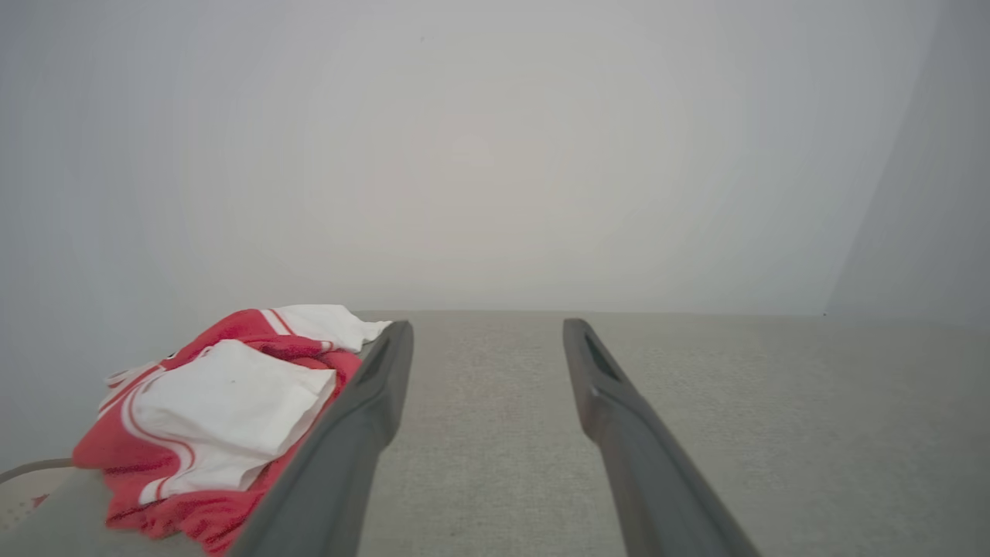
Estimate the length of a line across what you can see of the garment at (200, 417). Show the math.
Actual size ~ 21.6 cm
Edges: (121, 528), (279, 308)
Size in pixels = sqrt((279 - 121)**2 + (528 - 308)**2) = 271 px
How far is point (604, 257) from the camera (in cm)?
66.0
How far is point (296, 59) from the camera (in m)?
0.52
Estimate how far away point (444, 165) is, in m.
0.59
